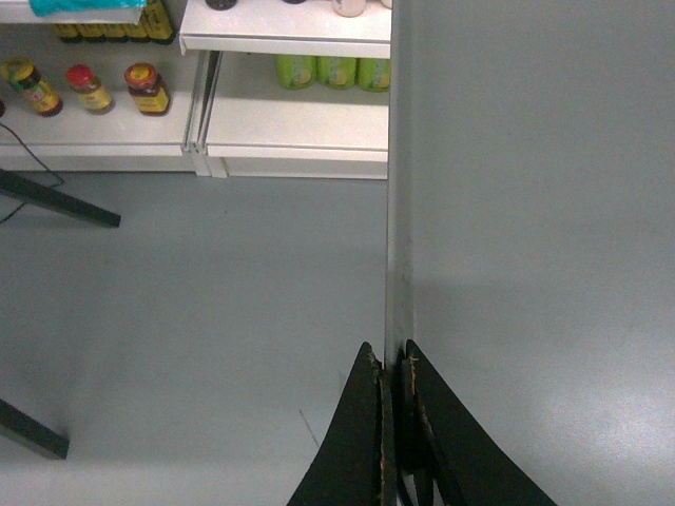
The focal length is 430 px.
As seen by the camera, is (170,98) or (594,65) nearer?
(594,65)

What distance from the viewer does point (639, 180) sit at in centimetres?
12.2

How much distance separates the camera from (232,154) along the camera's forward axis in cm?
99.7

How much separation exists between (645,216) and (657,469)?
0.066 metres

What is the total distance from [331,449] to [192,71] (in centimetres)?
118.3

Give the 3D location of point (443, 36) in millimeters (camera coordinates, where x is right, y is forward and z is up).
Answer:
(32, 141, 75)

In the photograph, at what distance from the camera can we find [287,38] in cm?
79.5

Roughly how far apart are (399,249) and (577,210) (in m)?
0.050

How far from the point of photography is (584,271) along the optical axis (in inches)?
4.36

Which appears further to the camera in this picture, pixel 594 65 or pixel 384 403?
pixel 594 65

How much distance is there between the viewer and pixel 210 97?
3.397ft

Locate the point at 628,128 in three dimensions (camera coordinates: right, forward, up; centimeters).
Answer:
(8.6, 12.8, 4.1)

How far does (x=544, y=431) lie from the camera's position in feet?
0.319

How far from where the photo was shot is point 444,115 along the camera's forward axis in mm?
128

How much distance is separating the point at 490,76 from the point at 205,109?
3.372 feet

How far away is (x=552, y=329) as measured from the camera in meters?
0.106
